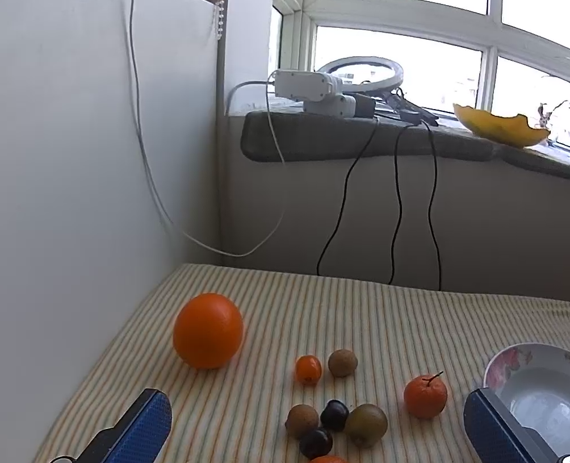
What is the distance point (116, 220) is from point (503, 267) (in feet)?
2.050

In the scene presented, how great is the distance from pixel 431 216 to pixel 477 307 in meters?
0.197

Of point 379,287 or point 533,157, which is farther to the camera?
point 533,157

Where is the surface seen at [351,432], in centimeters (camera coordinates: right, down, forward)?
(4.6, 14.4, 21.9)

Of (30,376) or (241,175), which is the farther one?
(241,175)

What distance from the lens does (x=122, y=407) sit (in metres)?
0.251

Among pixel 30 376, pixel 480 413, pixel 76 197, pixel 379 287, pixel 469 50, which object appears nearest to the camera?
pixel 480 413

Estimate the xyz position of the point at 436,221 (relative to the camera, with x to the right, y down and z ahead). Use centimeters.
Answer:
(25.5, -2.2, 55.2)

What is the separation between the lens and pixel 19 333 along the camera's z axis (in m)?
0.206

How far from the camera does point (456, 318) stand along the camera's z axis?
0.372 m

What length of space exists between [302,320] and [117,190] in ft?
0.806

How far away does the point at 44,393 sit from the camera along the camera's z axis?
0.736ft

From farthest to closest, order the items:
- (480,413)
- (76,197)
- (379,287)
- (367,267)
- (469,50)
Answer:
(469,50), (367,267), (379,287), (76,197), (480,413)

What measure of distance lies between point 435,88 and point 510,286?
0.904 metres

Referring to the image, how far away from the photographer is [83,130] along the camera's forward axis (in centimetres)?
27.2

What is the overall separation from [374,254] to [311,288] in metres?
0.199

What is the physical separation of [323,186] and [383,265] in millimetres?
172

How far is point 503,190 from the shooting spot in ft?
1.670

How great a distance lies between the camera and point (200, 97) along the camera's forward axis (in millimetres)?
503

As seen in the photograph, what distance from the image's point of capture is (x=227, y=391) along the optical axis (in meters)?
0.278

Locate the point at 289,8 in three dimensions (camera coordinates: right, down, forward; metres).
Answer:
(-0.004, -0.773, 1.022)

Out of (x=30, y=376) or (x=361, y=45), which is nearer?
(x=30, y=376)

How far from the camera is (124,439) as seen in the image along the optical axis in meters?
0.073
